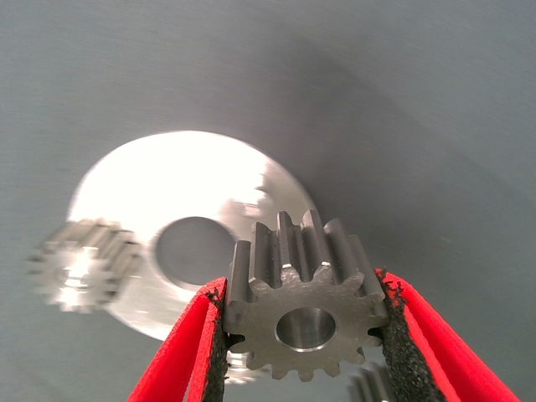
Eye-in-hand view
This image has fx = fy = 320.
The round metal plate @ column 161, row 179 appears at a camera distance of 159 mm.
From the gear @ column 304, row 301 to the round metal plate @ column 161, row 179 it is 110 mm.
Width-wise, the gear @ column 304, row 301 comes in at 37 mm.
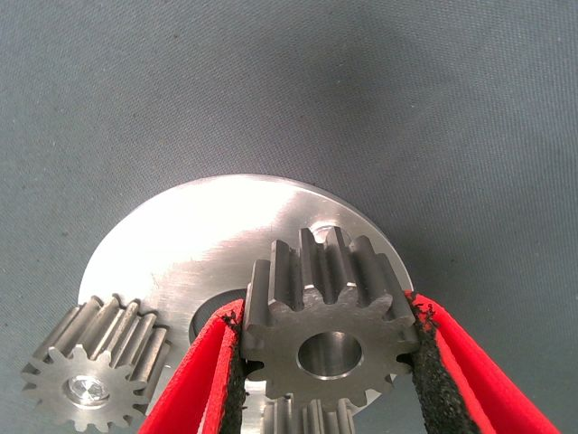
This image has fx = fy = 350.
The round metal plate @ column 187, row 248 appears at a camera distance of 125 mm.
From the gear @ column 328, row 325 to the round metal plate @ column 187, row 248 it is 68 mm.
